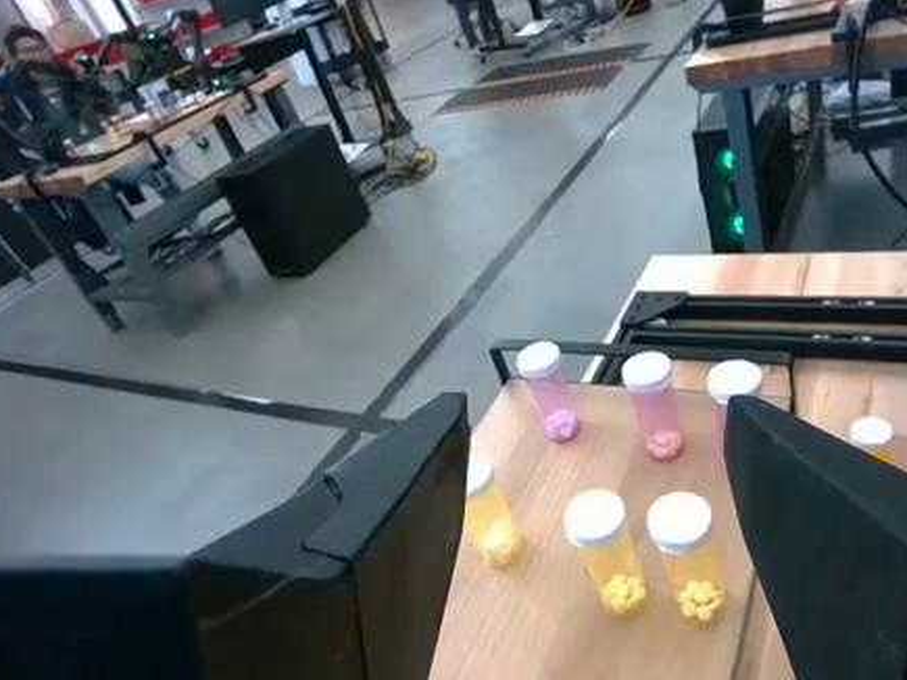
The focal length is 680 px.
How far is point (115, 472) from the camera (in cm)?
227.7
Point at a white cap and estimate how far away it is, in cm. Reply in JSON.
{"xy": [680, 512], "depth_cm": 27.8}
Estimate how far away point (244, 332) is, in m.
2.86
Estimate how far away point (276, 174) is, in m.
2.98
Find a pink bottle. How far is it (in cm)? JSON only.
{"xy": [541, 357], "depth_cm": 39.8}
